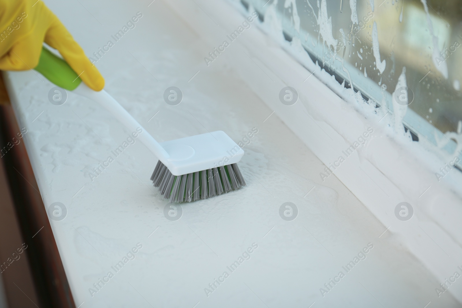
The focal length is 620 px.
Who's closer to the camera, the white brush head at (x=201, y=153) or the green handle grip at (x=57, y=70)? The green handle grip.
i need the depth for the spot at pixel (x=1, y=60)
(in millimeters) Around 454 millimeters.
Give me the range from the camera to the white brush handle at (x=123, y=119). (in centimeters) Around 51.3 centimeters.
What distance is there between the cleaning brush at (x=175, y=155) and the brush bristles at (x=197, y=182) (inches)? Around 1.2 inches.
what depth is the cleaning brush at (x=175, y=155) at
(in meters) Around 0.540 meters.
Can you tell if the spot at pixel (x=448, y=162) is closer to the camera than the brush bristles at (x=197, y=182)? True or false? True.
